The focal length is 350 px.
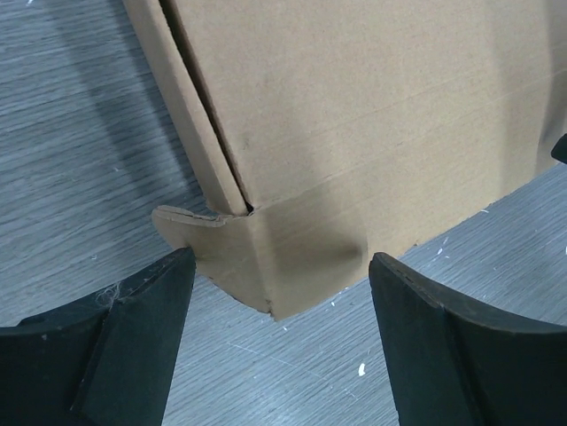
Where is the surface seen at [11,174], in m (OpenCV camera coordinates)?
(-0.114, -0.017, 0.144)

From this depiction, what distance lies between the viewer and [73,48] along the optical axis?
14.6 cm

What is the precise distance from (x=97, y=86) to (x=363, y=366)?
0.747 feet

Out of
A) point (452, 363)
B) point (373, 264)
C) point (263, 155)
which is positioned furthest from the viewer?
point (373, 264)

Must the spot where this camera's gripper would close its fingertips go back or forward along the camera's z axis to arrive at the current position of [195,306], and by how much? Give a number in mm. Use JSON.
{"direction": "forward", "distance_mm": 34}

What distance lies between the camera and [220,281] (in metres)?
0.151

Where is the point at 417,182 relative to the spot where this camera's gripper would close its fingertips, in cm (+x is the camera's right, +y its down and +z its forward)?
(6.1, -3.1, 0.3)

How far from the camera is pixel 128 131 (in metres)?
0.159

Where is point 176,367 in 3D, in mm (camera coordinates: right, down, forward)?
(-57, 82, 184)

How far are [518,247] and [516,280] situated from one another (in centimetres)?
2.9

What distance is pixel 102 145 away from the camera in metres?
0.156

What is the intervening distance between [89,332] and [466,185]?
16.5cm

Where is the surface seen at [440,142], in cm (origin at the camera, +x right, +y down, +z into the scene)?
(7.0, -3.2, 15.3)

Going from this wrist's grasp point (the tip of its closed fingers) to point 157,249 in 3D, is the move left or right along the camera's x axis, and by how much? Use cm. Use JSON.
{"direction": "left", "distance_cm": 6.1}

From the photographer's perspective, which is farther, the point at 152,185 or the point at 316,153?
the point at 152,185

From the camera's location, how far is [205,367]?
0.625ft

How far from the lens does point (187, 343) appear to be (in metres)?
0.185

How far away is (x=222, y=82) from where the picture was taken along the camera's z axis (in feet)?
0.360

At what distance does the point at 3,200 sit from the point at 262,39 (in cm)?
12.6

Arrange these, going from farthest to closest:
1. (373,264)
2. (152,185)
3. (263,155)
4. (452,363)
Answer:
(152,185), (373,264), (263,155), (452,363)

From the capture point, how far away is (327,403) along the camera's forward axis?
228 mm

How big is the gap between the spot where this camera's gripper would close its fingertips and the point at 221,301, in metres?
0.059

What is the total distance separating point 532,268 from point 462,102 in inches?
8.73

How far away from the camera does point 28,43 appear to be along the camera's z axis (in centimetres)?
14.0

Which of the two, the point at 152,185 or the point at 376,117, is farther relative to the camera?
the point at 152,185
